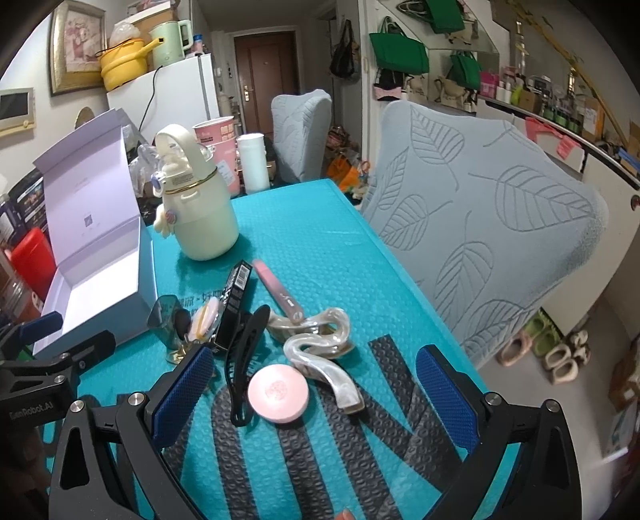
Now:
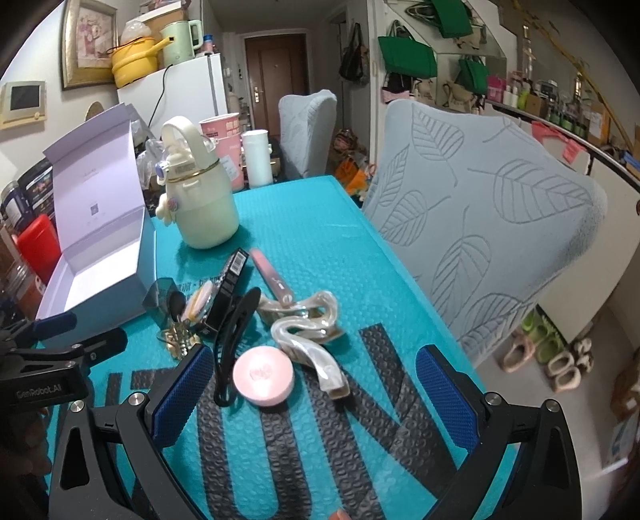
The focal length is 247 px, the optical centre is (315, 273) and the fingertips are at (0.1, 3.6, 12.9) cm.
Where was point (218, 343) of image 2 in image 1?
[229, 362]
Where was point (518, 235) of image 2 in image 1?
[521, 243]
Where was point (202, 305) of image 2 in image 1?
[209, 323]
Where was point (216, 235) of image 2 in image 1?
[216, 247]
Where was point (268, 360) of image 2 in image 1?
[282, 378]
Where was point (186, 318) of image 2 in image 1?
[194, 338]
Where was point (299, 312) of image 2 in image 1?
[310, 328]
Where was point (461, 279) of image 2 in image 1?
[464, 285]
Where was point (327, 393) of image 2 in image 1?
[342, 408]
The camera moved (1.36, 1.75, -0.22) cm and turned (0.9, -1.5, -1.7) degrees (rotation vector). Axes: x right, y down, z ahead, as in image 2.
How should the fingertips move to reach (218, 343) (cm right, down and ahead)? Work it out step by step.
In image 1: (229, 362)
Lens distortion: too large to triangulate
Depth: about 20.7 cm
Right of the camera: about -8.9 cm
Down from the camera: about 6.5 cm
Offset = (right, down, depth) - fingertips = (-8.9, 6.5, 20.7) - (0.1, 3.6, 12.9) = (-9.0, 2.9, 7.8) cm
Between the fingers? no
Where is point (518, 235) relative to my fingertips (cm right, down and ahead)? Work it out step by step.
In image 1: (521, 243)
Lens distortion: too large to triangulate
Depth: about 20.0 cm
Right of the camera: about 22.3 cm
Down from the camera: about -4.1 cm
Offset = (right, down, depth) - fingertips = (22.3, -4.1, 20.0) - (0.1, 3.6, 12.9) = (22.2, -7.7, 7.1) cm
Between the fingers? no
